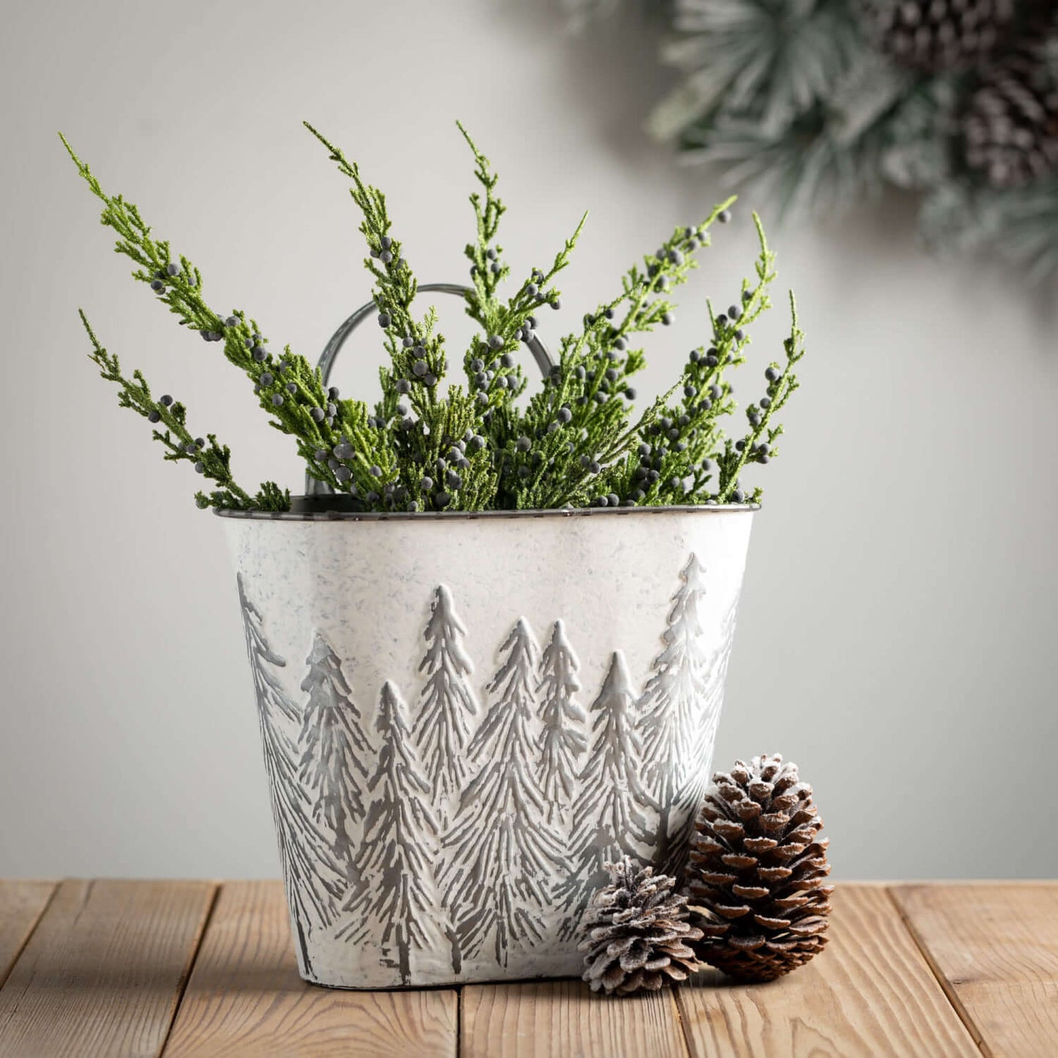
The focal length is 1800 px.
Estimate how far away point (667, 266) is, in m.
0.819
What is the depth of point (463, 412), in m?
0.781
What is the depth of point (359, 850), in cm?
79.9
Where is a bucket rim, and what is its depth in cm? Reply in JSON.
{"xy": [318, 513], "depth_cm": 78.6}
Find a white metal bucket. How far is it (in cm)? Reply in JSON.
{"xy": [479, 723], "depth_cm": 78.9}
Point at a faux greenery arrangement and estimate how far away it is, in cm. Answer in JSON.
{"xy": [485, 403], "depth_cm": 78.5}
